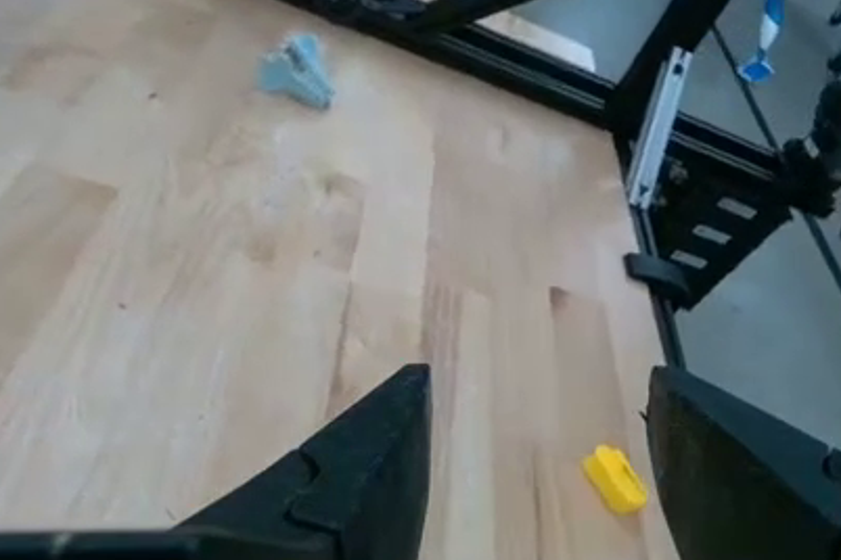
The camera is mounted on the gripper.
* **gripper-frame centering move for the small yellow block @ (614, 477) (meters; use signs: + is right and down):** 0.07, 0.18
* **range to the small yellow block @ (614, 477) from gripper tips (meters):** 0.29
